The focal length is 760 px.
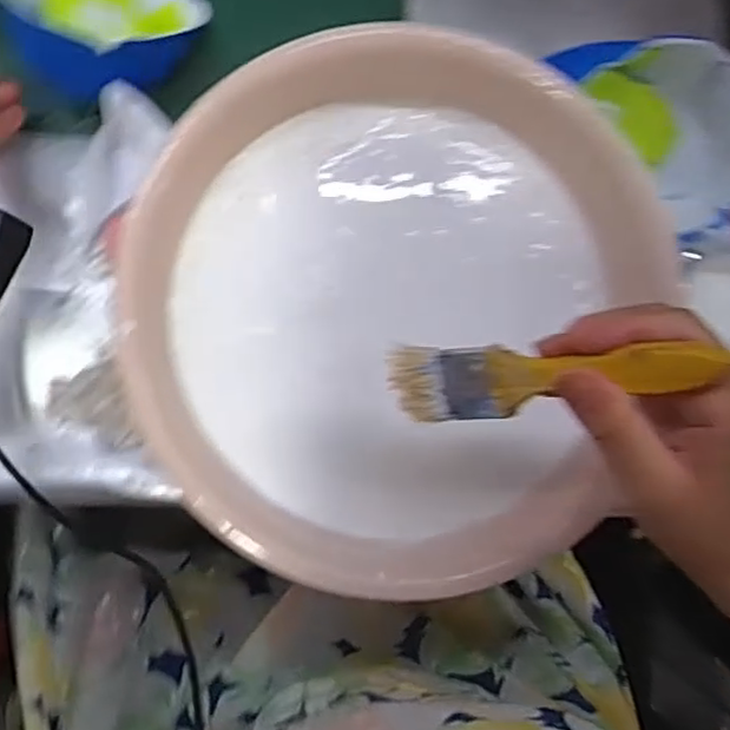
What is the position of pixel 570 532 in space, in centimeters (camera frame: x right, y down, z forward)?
(11.3, 9.2, 43.4)

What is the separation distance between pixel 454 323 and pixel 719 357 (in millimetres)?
200

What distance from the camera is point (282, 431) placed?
46.8 centimetres

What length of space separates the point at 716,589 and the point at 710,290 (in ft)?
1.013

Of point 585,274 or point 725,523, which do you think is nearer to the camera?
point 725,523

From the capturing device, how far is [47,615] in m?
0.564

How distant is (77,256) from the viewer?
0.512 metres

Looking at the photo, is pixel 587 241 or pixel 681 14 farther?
pixel 681 14

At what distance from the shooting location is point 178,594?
22.32 inches

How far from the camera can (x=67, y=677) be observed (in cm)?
53.5

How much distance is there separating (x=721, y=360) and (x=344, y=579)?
8.43 inches

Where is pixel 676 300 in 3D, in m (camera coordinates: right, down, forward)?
(0.174, -0.037, 0.437)

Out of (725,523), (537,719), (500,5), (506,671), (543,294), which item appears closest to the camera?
(725,523)

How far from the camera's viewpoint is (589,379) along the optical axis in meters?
0.310

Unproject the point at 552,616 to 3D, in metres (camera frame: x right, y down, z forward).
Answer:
(0.128, 0.172, 0.544)

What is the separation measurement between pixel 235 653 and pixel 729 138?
48.6cm

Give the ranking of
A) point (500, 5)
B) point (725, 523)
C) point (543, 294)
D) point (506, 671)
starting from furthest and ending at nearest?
point (500, 5)
point (506, 671)
point (543, 294)
point (725, 523)

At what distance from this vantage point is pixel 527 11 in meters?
0.577

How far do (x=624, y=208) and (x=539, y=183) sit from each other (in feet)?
0.176

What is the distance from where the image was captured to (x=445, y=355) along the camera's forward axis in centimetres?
37.1

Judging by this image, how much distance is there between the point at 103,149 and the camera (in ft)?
1.665

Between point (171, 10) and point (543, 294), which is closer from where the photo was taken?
point (543, 294)

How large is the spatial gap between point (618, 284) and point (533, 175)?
84 millimetres
